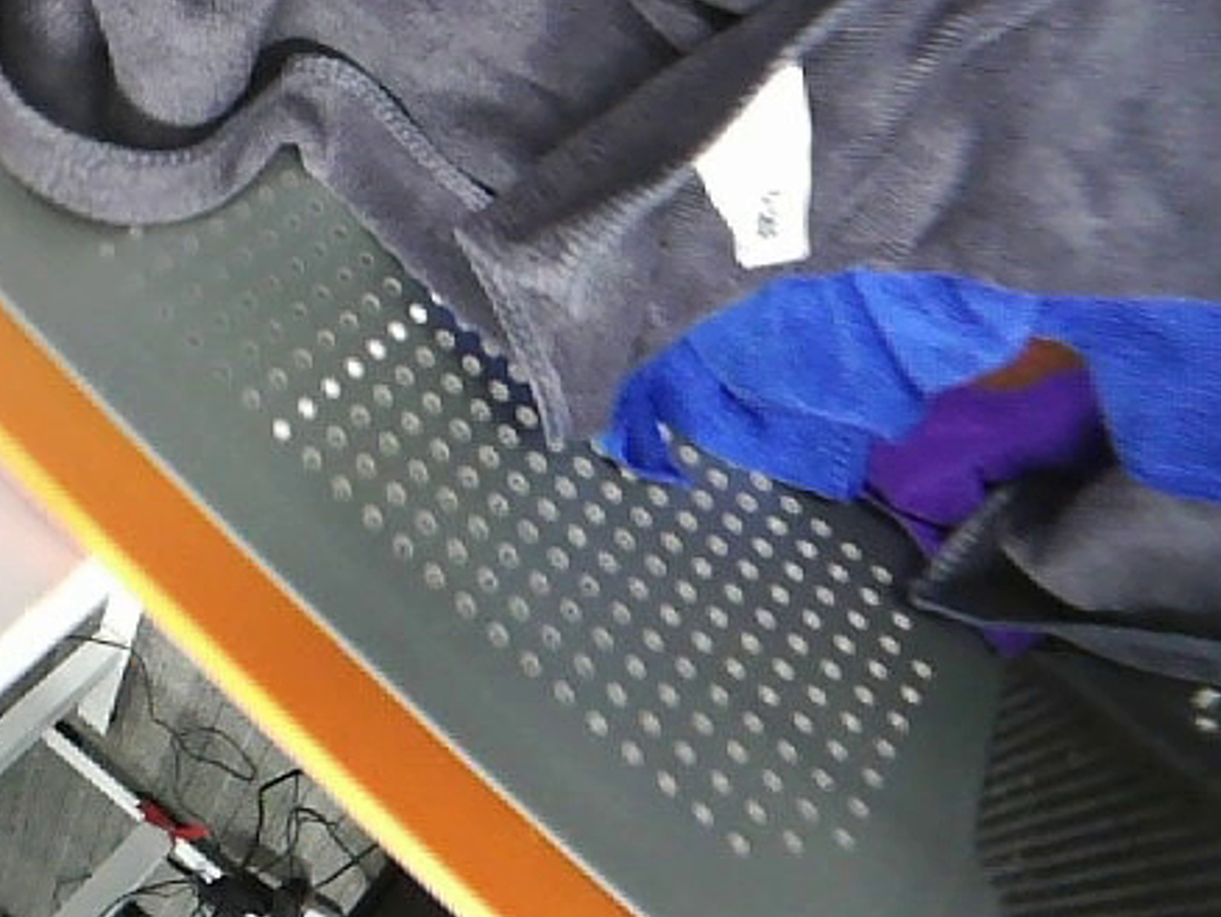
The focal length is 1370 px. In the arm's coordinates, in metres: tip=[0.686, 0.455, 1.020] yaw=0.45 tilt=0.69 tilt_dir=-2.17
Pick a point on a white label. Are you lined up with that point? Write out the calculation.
White label: at (762, 179)
Spot straight below the gripper: (1081, 12)
Gap right in the picture: about -0.037 m
Gap up in the picture: about -0.028 m
Picture right, in the arm's axes = (cos(yaw), sin(yaw)) = (cos(0.45), sin(0.45)) = (0.900, 0.435)
Picture up, in the arm's axes = (-sin(yaw), cos(yaw)) = (-0.435, 0.900)
Move = gap right * picture right + gap up * picture up = -0.037 * (0.900, 0.435) + (-0.028) * (-0.435, 0.900) = (-0.021, -0.041) m
Target = tip + move = (0.686, 0.455) + (-0.021, -0.041) = (0.665, 0.414) m
Length of the move = sqrt((-0.021)^2 + (-0.041)^2) = 0.046 m
Lined up (within 0.02 m)? 0.046 >= 0.02, so no
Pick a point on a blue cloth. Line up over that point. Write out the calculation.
Blue cloth: at (868, 360)
Spot straight below the gripper: (1081, 12)
Gap right in the picture: about -0.022 m
Gap up in the picture: about -0.098 m
Picture right, in the arm's axes = (cos(yaw), sin(yaw)) = (cos(0.45), sin(0.45)) = (0.900, 0.435)
Picture up, in the arm's axes = (-sin(yaw), cos(yaw)) = (-0.435, 0.900)
Move = gap right * picture right + gap up * picture up = -0.022 * (0.900, 0.435) + (-0.098) * (-0.435, 0.900) = (0.023, -0.098) m
Target = tip + move = (0.686, 0.455) + (0.023, -0.098) = (0.709, 0.357) m
Length of the move = sqrt(0.023^2 + (-0.098)^2) = 0.101 m
Lined up before the move (within 0.02 m)? 0.101 >= 0.02, so no
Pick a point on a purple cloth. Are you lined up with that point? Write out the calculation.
Purple cloth: at (979, 444)
Spot straight below the gripper: (1081, 12)
Gap right in the picture: about 0.004 m
Gap up in the picture: about -0.134 m
Picture right, in the arm's axes = (cos(yaw), sin(yaw)) = (cos(0.45), sin(0.45)) = (0.900, 0.435)
Picture up, in the arm's axes = (-sin(yaw), cos(yaw)) = (-0.435, 0.900)
Move = gap right * picture right + gap up * picture up = 0.004 * (0.900, 0.435) + (-0.134) * (-0.435, 0.900) = (0.062, -0.119) m
Target = tip + move = (0.686, 0.455) + (0.062, -0.119) = (0.748, 0.336) m
Length of the move = sqrt(0.062^2 + (-0.119)^2) = 0.134 m
Lined up (within 0.02 m)? 0.134 >= 0.02, so no
